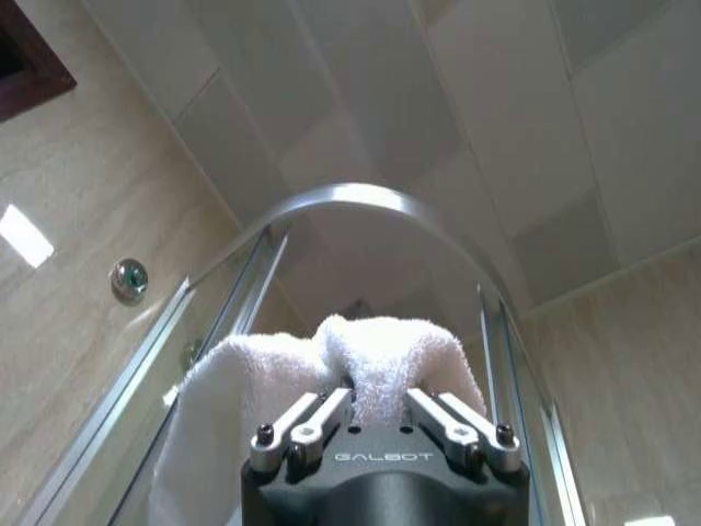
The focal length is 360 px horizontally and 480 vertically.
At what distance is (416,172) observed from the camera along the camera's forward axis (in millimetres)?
1237

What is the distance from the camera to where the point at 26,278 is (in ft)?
2.717

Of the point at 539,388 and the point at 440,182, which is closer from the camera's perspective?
the point at 539,388

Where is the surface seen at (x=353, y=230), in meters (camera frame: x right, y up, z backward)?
(-0.006, 0.103, -1.354)

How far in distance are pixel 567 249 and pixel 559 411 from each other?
1.436 feet

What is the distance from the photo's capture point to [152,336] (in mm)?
1012

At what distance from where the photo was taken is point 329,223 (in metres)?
1.364

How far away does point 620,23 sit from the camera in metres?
0.925

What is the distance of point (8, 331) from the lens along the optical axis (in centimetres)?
77.3

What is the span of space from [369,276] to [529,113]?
2.305 ft

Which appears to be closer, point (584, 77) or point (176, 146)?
point (584, 77)

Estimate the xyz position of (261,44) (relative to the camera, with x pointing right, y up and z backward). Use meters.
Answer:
(-0.299, 0.534, -1.140)

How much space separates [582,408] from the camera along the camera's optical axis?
1.042 m

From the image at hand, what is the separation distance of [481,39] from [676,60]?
0.496m

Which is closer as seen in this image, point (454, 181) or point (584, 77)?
point (584, 77)

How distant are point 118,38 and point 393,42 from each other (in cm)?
93.3

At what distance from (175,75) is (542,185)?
1.272 meters

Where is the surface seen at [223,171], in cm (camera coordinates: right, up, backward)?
(-50.4, 27.6, -137.5)

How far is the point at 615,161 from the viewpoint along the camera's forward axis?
1.080 meters

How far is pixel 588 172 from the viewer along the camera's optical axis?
3.649 ft

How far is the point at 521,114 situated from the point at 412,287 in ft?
1.981
